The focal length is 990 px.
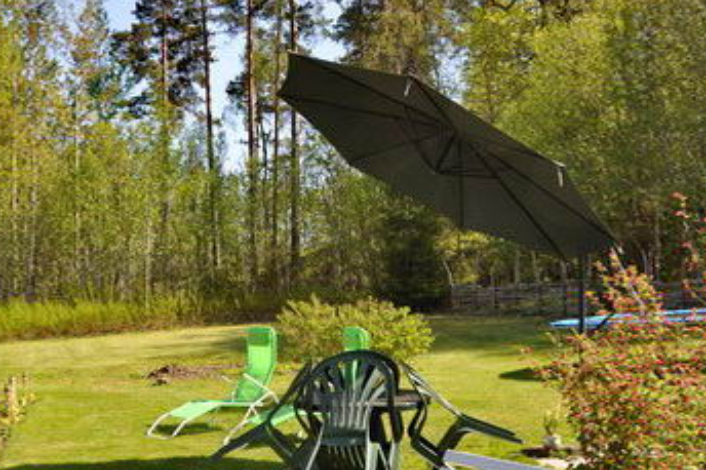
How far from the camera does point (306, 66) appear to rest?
19.7ft

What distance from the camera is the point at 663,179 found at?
17180mm

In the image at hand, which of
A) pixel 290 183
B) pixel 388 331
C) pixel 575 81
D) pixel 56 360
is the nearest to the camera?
pixel 388 331

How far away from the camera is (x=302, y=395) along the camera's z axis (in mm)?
5895

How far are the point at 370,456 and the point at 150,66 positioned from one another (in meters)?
25.3

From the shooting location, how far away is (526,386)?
431 inches

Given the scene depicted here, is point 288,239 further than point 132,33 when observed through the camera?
No

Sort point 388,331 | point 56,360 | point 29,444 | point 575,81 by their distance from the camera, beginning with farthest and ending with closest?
1. point 575,81
2. point 56,360
3. point 388,331
4. point 29,444

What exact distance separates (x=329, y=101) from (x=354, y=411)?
204cm

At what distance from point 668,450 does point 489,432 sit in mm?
1745

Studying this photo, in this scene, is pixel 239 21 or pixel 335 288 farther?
pixel 239 21

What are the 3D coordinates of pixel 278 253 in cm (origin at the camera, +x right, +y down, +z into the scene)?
(-176, 42, 2309)

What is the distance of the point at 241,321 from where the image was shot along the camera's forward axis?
820 inches

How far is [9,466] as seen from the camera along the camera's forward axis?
7488 millimetres

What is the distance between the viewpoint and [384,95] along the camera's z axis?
622 cm

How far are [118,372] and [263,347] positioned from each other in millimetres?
5585

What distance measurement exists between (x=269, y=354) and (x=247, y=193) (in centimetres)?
1474

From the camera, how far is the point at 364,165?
7197 mm

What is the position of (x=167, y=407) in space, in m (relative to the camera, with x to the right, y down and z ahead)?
(-1.98, 1.82, 10.51)

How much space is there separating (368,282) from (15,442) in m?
13.9

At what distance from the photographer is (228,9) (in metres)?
27.9

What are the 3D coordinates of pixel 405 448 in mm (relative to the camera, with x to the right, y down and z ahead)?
(408, 1683, 7955)
